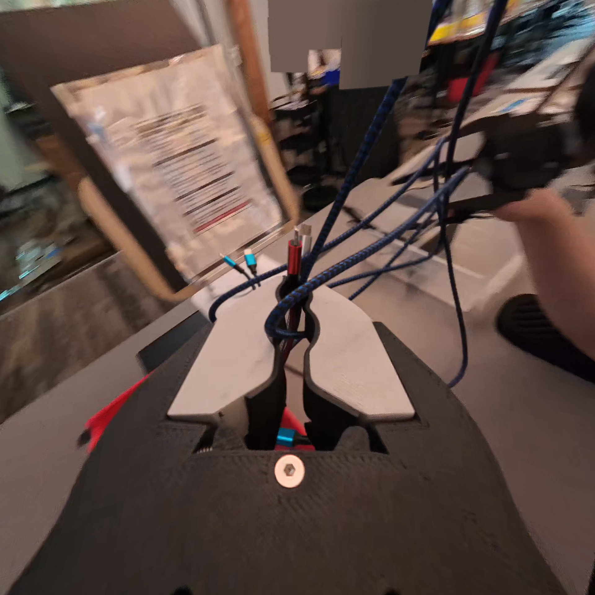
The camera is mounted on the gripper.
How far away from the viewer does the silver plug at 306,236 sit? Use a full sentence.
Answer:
The z-distance from the camera to the silver plug at 306,236 is 13.3 centimetres.
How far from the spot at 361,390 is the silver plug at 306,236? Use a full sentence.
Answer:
Measured in 3D, the distance from the silver plug at 306,236 to the spot at 361,390 is 8.7 centimetres.
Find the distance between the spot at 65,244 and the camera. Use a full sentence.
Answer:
The spot at 65,244 is at a depth of 243.1 centimetres.
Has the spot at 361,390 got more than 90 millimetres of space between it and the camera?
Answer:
no
